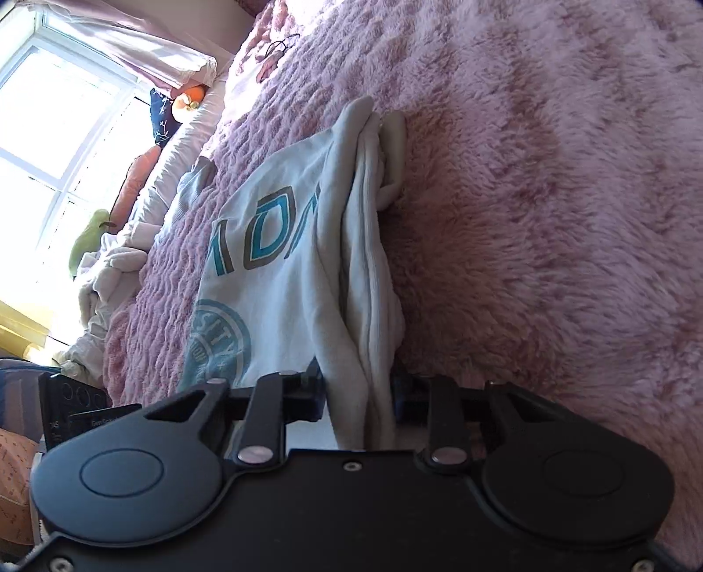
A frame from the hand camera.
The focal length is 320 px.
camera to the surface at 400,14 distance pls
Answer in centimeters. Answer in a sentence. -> The distance between the lens and the surface at 400,14 is 36.6 centimeters.
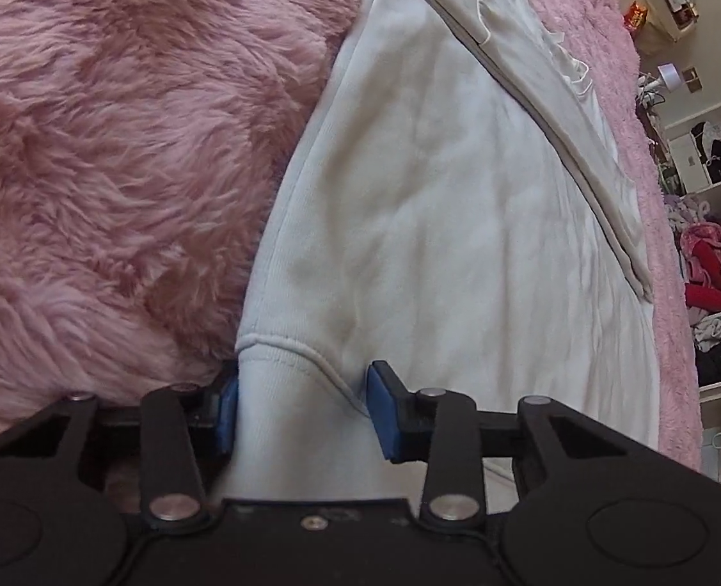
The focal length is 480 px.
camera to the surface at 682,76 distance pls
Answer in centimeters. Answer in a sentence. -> The distance between the lens and the surface at 682,76 is 206.6 centimeters.
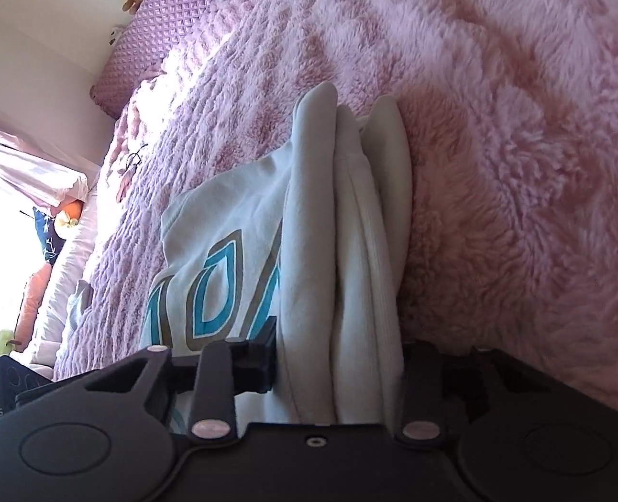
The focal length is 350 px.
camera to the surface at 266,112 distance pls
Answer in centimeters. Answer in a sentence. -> The distance between the lens and the surface at 266,112 is 33.4 centimeters.
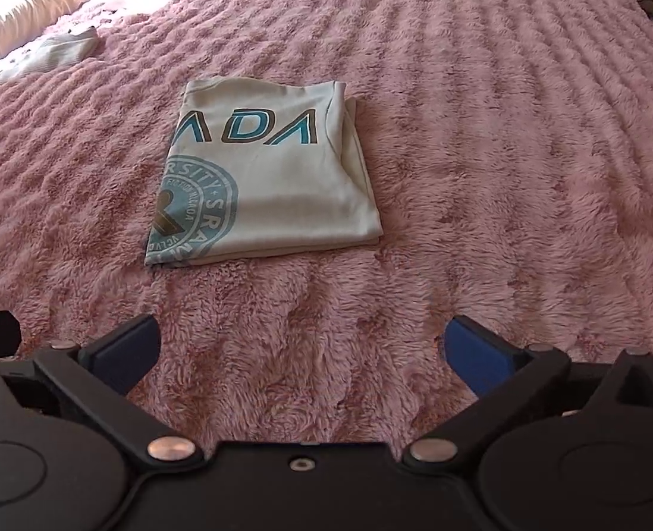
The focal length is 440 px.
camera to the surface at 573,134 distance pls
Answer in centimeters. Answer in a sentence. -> The distance between the lens and the surface at 573,134 is 52.9 centimeters.
